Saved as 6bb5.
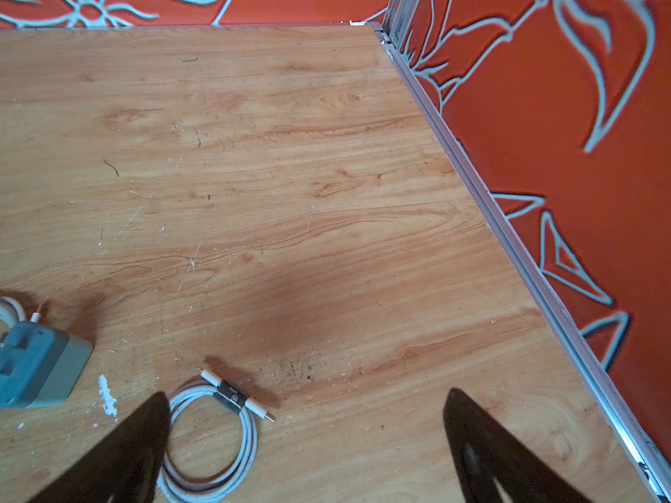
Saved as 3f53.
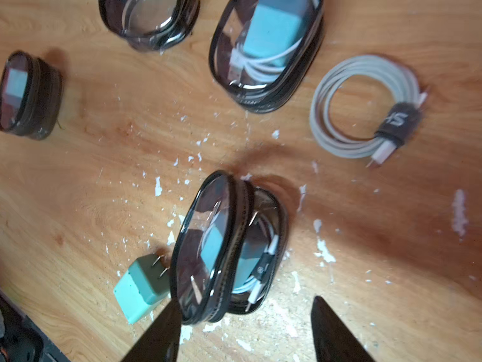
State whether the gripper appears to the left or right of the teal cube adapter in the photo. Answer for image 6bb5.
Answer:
right
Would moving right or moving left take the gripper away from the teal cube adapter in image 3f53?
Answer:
right
